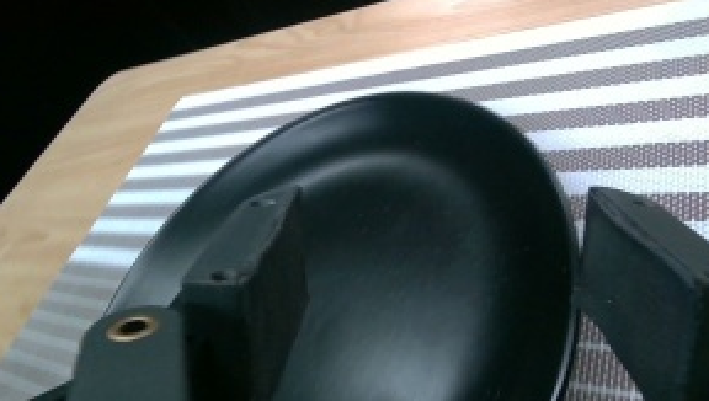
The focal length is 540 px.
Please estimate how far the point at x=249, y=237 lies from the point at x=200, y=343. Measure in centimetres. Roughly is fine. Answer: Just about 2 cm.
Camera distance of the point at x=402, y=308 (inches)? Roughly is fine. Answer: Approximately 8 in.
